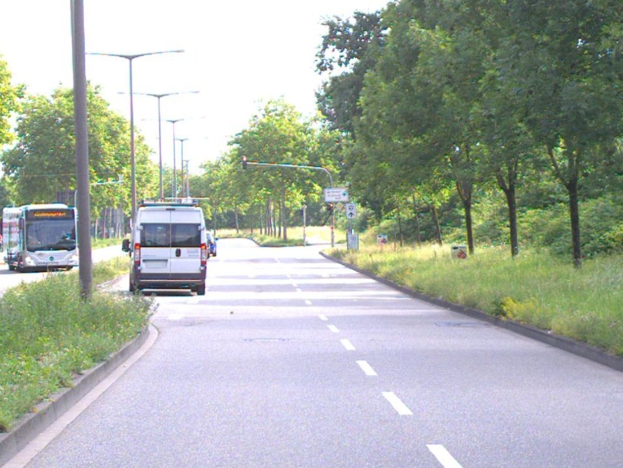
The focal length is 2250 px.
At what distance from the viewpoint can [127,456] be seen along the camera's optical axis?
15.8 metres

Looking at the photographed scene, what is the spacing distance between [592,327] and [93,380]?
477 inches

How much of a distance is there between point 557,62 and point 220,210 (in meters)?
19.2

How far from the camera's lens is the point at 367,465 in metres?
15.1

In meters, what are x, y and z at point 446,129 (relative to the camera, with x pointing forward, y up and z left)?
(77.28, 3.58, -4.64)

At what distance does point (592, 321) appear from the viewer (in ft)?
106

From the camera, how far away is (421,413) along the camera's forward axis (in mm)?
19606

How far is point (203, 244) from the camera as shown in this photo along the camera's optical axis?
206 feet

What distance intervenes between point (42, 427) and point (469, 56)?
45407mm

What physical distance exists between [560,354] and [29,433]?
14.9 meters

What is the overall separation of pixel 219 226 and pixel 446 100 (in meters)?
15.3

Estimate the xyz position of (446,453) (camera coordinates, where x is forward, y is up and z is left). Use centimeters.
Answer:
(1610, -156, -97)

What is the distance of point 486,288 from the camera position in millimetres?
49793

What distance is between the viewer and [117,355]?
25.2m

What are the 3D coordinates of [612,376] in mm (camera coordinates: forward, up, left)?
(25284, -1586, -3385)

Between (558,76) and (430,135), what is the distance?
34.2m

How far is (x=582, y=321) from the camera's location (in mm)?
33789

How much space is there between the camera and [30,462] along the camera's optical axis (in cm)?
1528
